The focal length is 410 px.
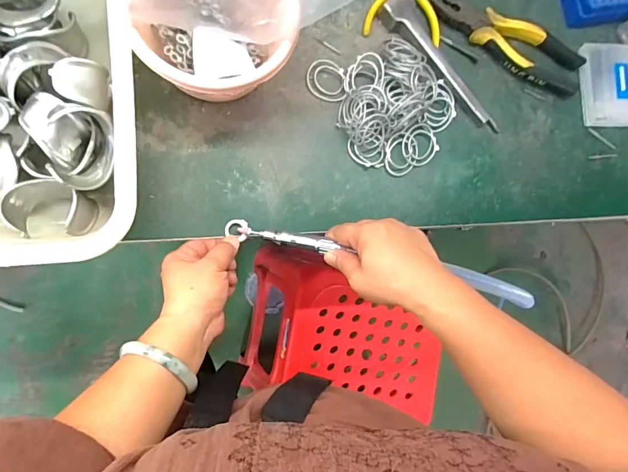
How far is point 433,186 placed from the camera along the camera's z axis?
1.539 feet

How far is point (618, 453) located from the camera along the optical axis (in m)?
0.254

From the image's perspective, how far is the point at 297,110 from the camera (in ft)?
1.472

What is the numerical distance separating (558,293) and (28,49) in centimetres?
142.1

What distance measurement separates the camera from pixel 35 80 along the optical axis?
1.173 feet

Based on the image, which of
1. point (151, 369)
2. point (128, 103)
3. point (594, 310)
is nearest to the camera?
point (151, 369)

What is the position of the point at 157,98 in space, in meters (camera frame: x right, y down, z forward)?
(-0.161, -0.139, 0.423)

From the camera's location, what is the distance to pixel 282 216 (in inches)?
17.08

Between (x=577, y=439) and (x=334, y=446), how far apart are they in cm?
18.1

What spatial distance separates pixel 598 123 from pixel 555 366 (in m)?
0.350

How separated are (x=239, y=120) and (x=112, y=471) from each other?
34.0 cm

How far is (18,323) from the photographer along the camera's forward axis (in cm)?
102.4

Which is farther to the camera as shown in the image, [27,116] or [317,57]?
[317,57]

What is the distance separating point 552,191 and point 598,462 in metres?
0.323

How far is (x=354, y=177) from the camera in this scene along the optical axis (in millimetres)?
452

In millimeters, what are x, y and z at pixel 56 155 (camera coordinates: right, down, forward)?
(-219, -68, 348)

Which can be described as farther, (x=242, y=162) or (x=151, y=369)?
(x=242, y=162)

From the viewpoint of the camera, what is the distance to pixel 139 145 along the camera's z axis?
1.359 ft

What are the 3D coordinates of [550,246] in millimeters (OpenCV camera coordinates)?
(774, 35, 1361)

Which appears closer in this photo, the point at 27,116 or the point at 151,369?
the point at 151,369

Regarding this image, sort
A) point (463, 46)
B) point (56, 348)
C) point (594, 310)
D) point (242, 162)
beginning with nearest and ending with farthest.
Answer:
point (242, 162), point (463, 46), point (56, 348), point (594, 310)

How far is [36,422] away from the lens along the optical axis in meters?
0.234

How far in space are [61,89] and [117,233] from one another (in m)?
0.133
